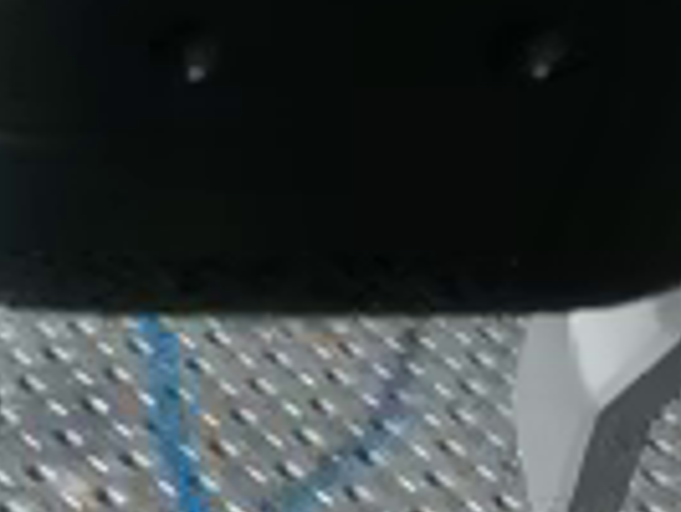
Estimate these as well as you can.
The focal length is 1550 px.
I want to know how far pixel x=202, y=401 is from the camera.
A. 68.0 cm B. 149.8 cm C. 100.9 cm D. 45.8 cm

D

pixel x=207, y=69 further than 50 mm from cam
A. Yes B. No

A

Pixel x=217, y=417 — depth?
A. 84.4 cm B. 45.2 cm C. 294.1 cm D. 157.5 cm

B

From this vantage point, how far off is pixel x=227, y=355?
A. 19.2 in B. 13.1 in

A

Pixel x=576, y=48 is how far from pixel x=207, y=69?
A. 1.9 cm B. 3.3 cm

A

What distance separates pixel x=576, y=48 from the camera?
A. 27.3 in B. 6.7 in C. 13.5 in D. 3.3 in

D

